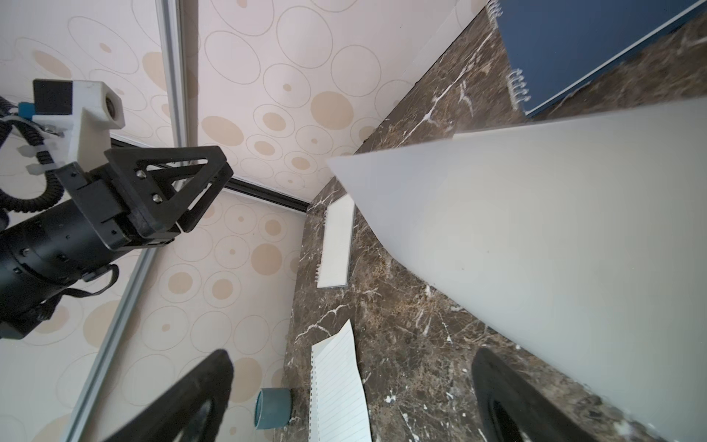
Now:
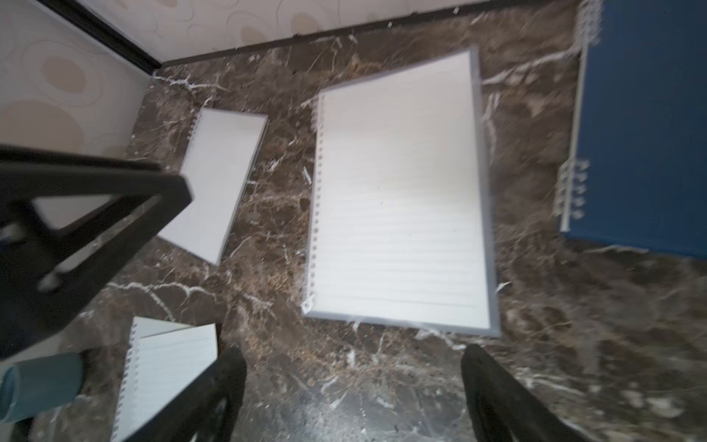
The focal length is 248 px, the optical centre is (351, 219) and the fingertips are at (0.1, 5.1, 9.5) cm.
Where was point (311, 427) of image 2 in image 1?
[416, 356]
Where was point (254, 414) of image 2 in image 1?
[381, 370]
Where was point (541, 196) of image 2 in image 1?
[508, 108]
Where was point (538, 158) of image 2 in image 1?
[498, 90]
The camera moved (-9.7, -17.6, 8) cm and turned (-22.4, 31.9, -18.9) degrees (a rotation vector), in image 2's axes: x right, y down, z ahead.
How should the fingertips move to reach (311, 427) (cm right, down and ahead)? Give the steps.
Same point in image 1: (416, 356)
Lens distortion: small
With the camera's turn undone = (416, 356) rotated by (22.4, -31.9, 18.9) degrees = (246, 240)
Disparity in y = 240 - 427 = -187 px
Pixels from centre = 240 - 219 = 21 px
Depth = (focal length · move down - pixels from centre · move ahead) / disparity = (248 · (-17.6) - 21 · 8) / (-187) = (-4364.8 - 168) / (-187) = -4532.8 / (-187) = 24.2 cm
Right of the camera ≈ -4.0 cm
Down from the camera ≈ 19.0 cm
Offset = (right, down, depth) - fingertips = (-4.0, 19.0, 24.2) - (0.1, 5.1, 9.5) = (-4.1, 13.9, 14.7) cm
Would closing now pinch that exact spot? no
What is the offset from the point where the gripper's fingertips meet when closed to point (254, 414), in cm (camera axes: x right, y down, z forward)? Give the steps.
Same point in image 1: (381, 370)
Lens distortion: small
With the camera's turn undone = (381, 370) rotated by (22.4, -31.9, 18.9) degrees = (206, 247)
Disparity in y = 247 - 414 = -167 px
Pixels from centre = 247 - 219 = 28 px
Depth = (focal length · move down - pixels from centre · move ahead) / disparity = (248 · (-17.6) - 28 · 8) / (-167) = (-4364.8 - 224) / (-167) = -4588.8 / (-167) = 27.5 cm
Right of the camera ≈ -10.8 cm
Down from the camera ≈ 20.3 cm
Offset = (right, down, depth) - fingertips = (-10.8, 20.3, 27.5) - (0.1, 5.1, 9.5) = (-10.9, 15.2, 18.0) cm
Would closing now pinch that exact spot? no
